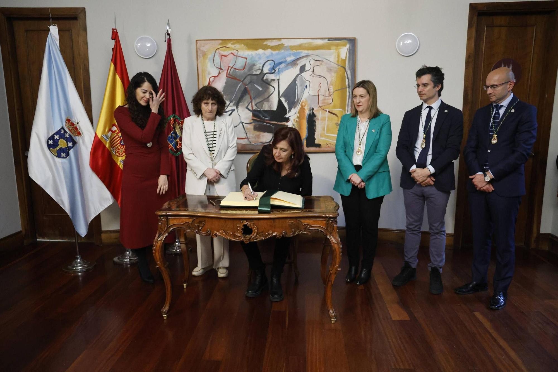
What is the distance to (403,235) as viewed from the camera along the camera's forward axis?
4023 millimetres

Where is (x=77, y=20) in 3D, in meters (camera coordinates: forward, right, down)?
(3.80, -2.00, -1.64)

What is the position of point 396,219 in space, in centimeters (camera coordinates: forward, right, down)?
(407, 125, 36)

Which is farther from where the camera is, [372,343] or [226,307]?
[226,307]

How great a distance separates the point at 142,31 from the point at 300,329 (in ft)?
10.4

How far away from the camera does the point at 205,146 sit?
3076mm

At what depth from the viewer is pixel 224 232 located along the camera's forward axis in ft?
7.60

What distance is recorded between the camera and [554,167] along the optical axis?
12.3 feet

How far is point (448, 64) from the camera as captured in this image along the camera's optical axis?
3682mm

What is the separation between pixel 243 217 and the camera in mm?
2230

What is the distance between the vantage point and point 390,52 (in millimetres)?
3736

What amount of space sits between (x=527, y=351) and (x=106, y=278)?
9.94 feet

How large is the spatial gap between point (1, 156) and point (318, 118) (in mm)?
3206

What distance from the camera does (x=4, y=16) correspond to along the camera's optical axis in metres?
3.75

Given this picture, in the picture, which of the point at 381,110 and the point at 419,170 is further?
the point at 381,110

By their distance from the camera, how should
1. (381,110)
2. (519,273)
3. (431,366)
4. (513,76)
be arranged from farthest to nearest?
1. (381,110)
2. (519,273)
3. (513,76)
4. (431,366)

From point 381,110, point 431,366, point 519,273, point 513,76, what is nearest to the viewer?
point 431,366

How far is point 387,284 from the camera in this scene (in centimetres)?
304

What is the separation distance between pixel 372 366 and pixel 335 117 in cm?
249

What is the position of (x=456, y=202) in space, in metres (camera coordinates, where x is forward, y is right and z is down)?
(3.91, 1.81, 0.17)

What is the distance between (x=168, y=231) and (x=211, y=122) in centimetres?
109

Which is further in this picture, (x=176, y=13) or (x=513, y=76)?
(x=176, y=13)

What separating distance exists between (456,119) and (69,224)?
394 cm
